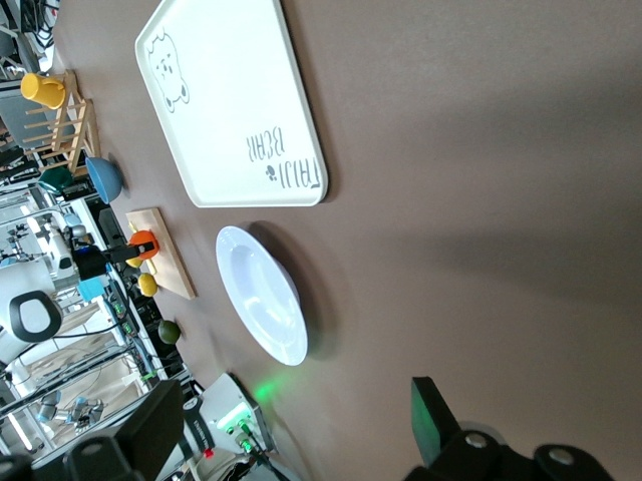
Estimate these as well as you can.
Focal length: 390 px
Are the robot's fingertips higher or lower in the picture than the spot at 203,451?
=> Higher.
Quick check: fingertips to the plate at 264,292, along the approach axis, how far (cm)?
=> Approx. 42.9 cm.
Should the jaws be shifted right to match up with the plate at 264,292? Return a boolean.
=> False
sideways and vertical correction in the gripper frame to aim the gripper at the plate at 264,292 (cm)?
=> 7.6 cm left / 6.7 cm down.
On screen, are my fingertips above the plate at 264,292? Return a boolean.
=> False.
